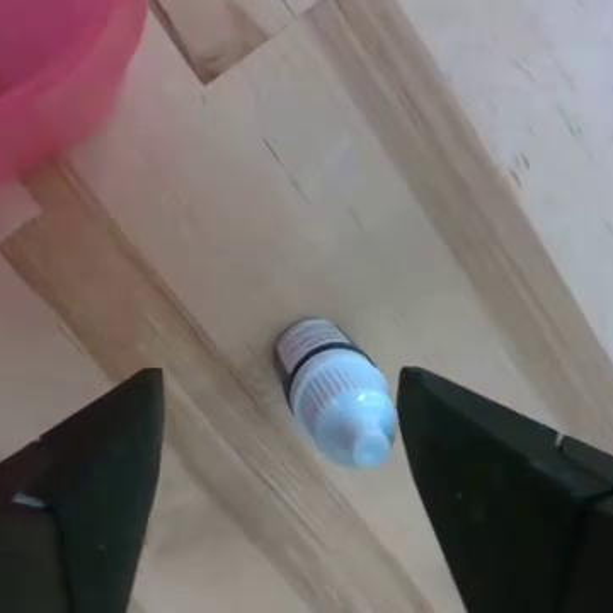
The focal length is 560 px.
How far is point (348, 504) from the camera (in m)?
0.141
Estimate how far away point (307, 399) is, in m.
0.097
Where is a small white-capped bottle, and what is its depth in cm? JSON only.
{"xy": [336, 383], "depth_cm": 9.3}
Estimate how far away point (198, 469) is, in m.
0.136
